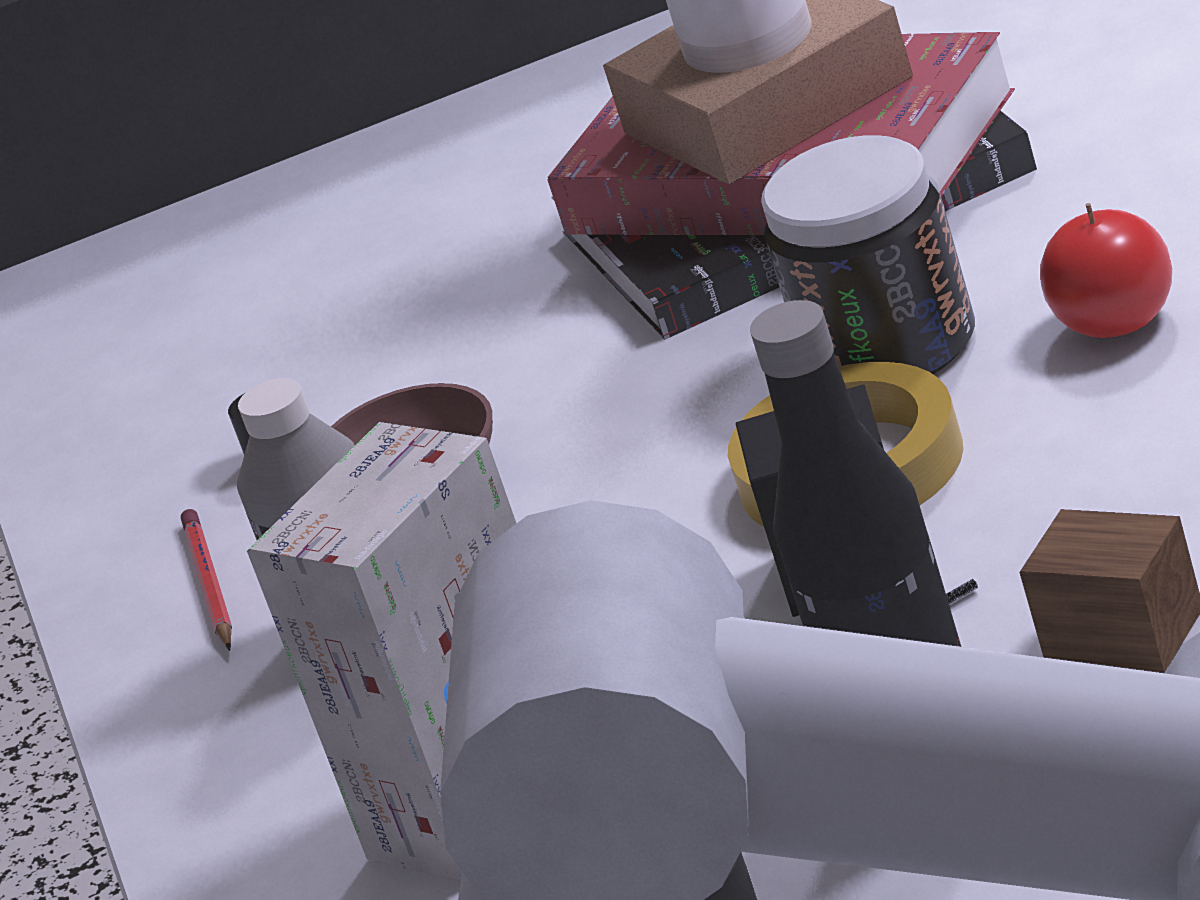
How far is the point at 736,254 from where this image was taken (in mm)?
2313

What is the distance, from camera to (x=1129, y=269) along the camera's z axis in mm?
2156

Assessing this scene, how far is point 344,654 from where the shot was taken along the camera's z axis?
1.92m

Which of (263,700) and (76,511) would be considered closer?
(263,700)

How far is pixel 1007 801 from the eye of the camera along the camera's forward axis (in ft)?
4.87

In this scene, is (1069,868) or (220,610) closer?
(1069,868)

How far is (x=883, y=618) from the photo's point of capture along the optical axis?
186.8 centimetres

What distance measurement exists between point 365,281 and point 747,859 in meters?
0.61

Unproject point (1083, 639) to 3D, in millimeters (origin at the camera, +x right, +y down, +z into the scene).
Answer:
(206, 81, 1968)

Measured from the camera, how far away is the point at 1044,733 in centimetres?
148.8

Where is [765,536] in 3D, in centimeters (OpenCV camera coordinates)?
(7.7, 4.0, 213.3)

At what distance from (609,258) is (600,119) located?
91 millimetres

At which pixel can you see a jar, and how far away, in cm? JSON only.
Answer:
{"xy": [870, 251], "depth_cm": 216.2}

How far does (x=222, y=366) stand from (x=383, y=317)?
8.8 cm

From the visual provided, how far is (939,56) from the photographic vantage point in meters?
2.35

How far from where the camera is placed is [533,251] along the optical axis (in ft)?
7.95

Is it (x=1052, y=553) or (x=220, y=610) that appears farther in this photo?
(x=220, y=610)

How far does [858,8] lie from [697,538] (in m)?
0.85
